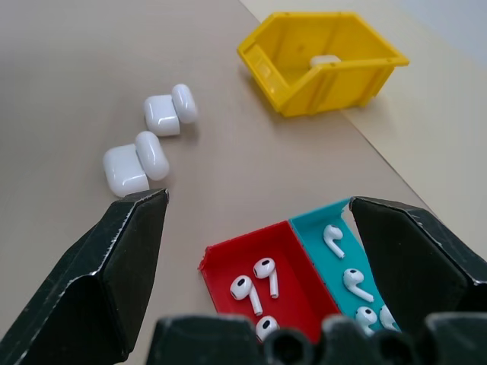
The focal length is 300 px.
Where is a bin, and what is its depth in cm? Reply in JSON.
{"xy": [278, 52], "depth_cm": 39.4}
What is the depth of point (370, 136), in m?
0.37
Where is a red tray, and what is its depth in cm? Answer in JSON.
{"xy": [305, 302], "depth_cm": 22.8}
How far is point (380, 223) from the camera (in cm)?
8.5
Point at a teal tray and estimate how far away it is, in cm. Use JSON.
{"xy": [308, 226], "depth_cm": 26.0}
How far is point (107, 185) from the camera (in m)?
0.26
